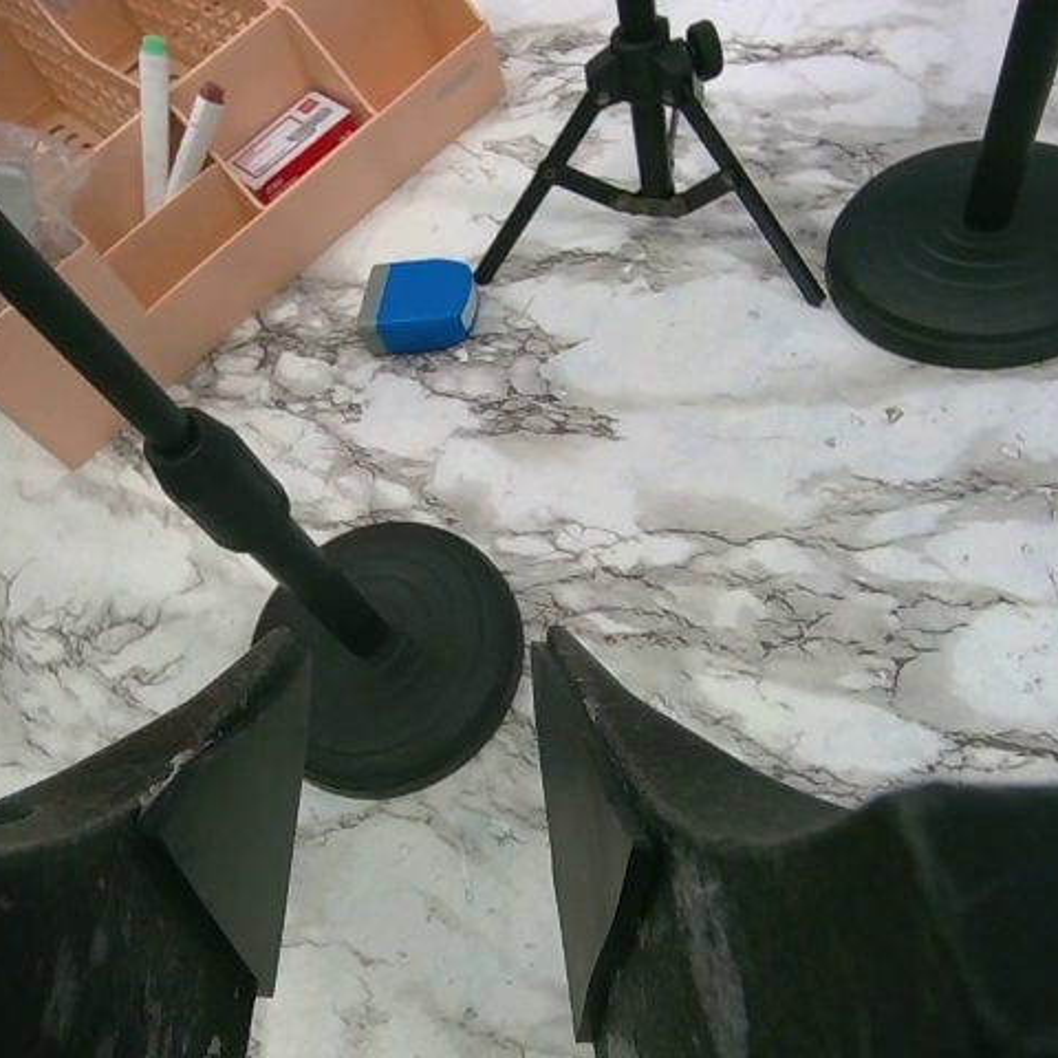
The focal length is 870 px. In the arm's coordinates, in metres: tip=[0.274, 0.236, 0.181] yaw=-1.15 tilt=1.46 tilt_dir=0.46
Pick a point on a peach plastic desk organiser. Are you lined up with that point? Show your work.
Peach plastic desk organiser: at (289, 252)
Where the gripper would land if it went straight down: (583, 861)
Error right in the image ≈ -0.124 m
Error up in the image ≈ 0.313 m
Image right, in the arm's axes = (cos(yaw), sin(yaw)) = (cos(-1.15), sin(-1.15)) = (0.408, -0.913)
Image up, in the arm's axes = (-sin(yaw), cos(yaw)) = (0.913, 0.408)
Move = error right × image right + error up × image up = -0.124 × (0.408, -0.913) + 0.313 × (0.913, 0.408) = (0.235, 0.241) m
Goal = tip + move = (0.274, 0.236) + (0.235, 0.241) = (0.509, 0.477) m
Distance to move = √(0.235² + 0.241²) = 0.337 m
Lined up (within 0.02 m)? 0.337 ≥ 0.02, so no
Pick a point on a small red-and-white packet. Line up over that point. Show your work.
Small red-and-white packet: at (289, 144)
Where the gripper would land if it went straight down: (583, 861)
Error right in the image ≈ -0.116 m
Error up in the image ≈ 0.363 m
Image right, in the arm's axes = (cos(yaw), sin(yaw)) = (cos(-1.15), sin(-1.15)) = (0.408, -0.913)
Image up, in the arm's axes = (-sin(yaw), cos(yaw)) = (0.913, 0.408)
Move = error right × image right + error up × image up = -0.116 × (0.408, -0.913) + 0.363 × (0.913, 0.408) = (0.284, 0.254) m
Goal = tip + move = (0.274, 0.236) + (0.284, 0.254) = (0.558, 0.490) m
Distance to move = √(0.284² + 0.254²) = 0.381 m
Lined up before the move (within 0.02 m)? 0.381 ≥ 0.02, so no
